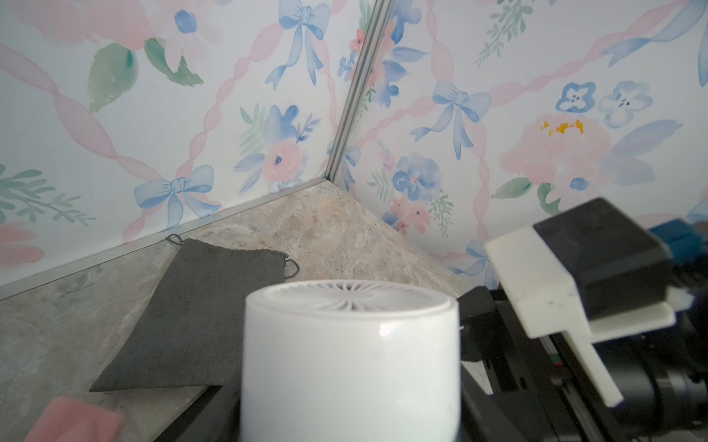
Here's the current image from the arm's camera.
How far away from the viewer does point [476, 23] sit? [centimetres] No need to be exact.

About 56 cm.

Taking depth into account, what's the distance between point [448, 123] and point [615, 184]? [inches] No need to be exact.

It comes to 15 in.

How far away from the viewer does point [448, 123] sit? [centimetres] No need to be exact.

It's about 66 cm away.

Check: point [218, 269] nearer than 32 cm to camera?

no

